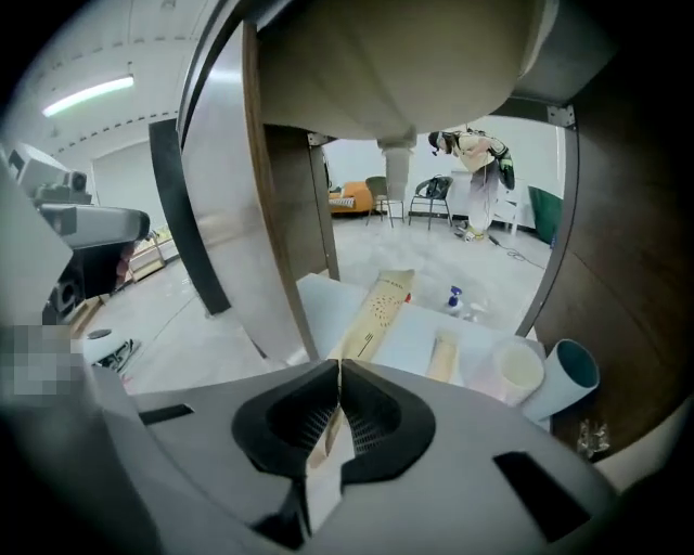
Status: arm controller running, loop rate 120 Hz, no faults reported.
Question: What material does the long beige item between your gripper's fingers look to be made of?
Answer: Paper

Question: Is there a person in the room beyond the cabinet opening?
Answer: Yes, there is.

Question: How far off is the spot at <315, 298> from the spot at pixel <387, 227> in cm? No need to be exact. Write numbers in words.
Answer: One hundred ninety-nine centimetres.

Question: Does the spot at pixel <318, 226> appear closer to the camera than the spot at <315, 298> in this picture? (Y/N)
Answer: N.

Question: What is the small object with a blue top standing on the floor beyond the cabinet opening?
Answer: A spray bottle

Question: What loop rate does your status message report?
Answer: The reported loop rate is 120 Hz.

